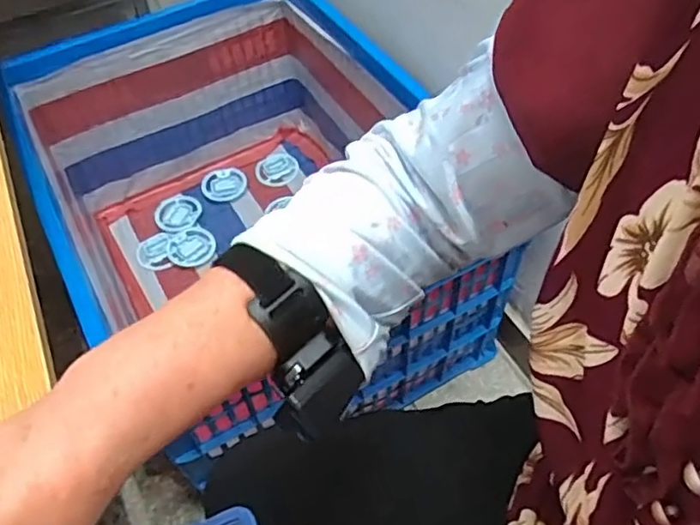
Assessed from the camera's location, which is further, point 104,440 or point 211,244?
point 211,244

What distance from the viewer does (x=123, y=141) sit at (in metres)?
1.376

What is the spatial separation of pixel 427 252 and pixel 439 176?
0.173 ft

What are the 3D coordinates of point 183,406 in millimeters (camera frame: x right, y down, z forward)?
(-77, 66, 282)

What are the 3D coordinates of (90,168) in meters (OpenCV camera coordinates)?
(-0.586, -0.212, 1.378)

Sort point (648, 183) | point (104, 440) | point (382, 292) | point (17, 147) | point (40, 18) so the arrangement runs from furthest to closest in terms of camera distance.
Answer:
point (40, 18) → point (17, 147) → point (382, 292) → point (104, 440) → point (648, 183)

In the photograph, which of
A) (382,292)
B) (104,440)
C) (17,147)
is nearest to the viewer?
(104,440)

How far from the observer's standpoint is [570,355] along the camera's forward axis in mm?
307

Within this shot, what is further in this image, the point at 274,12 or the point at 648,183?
the point at 274,12

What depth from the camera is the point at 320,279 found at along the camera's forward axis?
321 mm

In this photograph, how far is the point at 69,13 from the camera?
153.7 cm

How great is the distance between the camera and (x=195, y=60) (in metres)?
1.312

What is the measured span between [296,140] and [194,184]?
11.23 inches

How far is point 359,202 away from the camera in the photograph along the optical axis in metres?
0.342

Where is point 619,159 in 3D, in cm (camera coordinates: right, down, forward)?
(11.4, -4.4, 25.8)

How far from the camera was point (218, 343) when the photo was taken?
0.964ft

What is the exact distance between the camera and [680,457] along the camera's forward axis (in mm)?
222

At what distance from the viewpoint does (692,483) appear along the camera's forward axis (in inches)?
8.34

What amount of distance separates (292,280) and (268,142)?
1310 mm

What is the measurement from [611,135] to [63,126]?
49.10 inches

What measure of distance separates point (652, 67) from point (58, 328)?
1268mm

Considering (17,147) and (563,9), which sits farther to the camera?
(17,147)

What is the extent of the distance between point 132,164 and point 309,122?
17.79 inches
